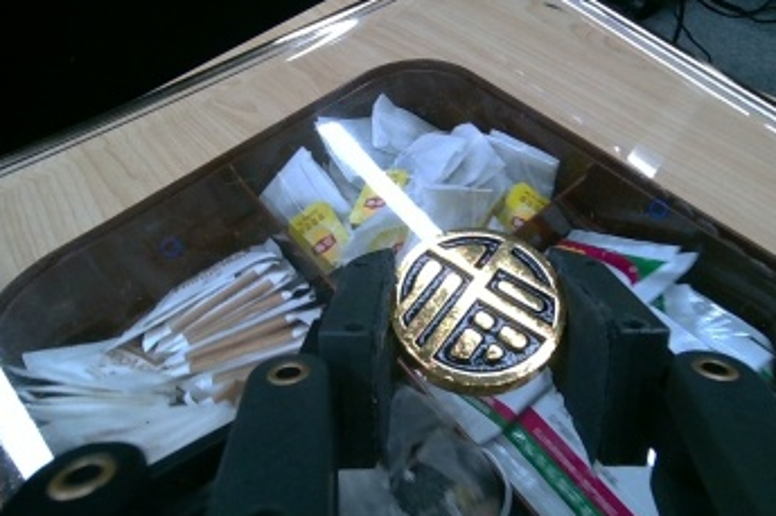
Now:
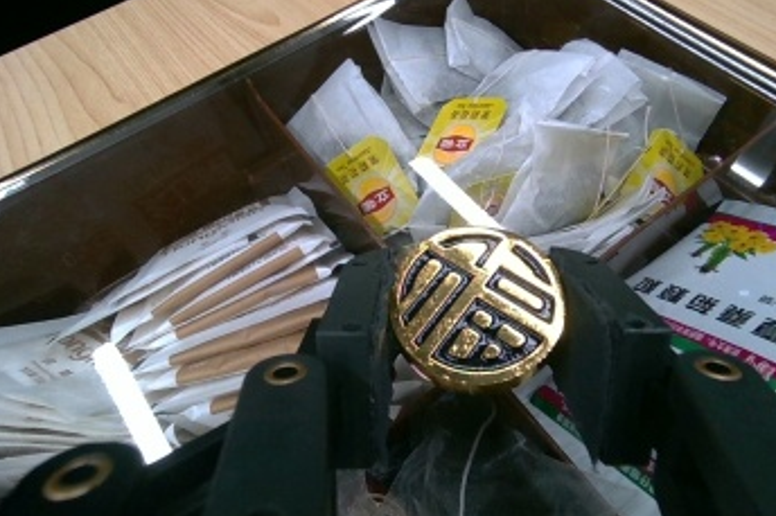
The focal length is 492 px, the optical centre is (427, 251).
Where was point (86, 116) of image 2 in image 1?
[108, 190]
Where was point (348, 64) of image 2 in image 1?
[302, 150]
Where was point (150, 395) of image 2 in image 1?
[173, 379]
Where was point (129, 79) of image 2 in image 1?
[141, 161]
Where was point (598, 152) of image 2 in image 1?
[473, 203]
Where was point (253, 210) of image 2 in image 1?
[239, 257]
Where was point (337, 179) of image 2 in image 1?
[297, 231]
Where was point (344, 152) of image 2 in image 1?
[300, 212]
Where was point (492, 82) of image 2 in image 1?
[402, 157]
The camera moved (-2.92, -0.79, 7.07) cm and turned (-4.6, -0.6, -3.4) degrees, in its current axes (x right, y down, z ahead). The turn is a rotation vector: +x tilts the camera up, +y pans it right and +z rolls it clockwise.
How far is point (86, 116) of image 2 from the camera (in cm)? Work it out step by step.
Same point in image 1: (108, 190)
Lens distortion: small
Without the rotation = (108, 190) rotated by (4.6, 0.6, 3.4) degrees = (116, 131)
Parallax in x = 116 - 86 = 30 px
Pixels from centre = 116 - 427 = -311 px
Depth = (focal length * move right - pixels from centre * move ahead) / parallax = (492 * (-2.92) - (-311) * 7.07) / 30 = (-1436.64 - (-2198.77)) / 30 = 762.13 / 30 = 25.4 cm
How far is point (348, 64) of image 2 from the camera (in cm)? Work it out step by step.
Same point in image 1: (302, 150)
Lens distortion: small
Without the rotation = (302, 150) rotated by (4.6, 0.6, 3.4) degrees = (312, 101)
Parallax in y = 101 - 64 = 37 px
Pixels from centre = 101 - 251 = -150 px
Depth = (focal length * move down - pixels from centre * move ahead) / parallax = (492 * (-0.79) - (-150) * 7.07) / 37 = (-388.68 - (-1060.5)) / 37 = 671.82 / 37 = 18.2 cm
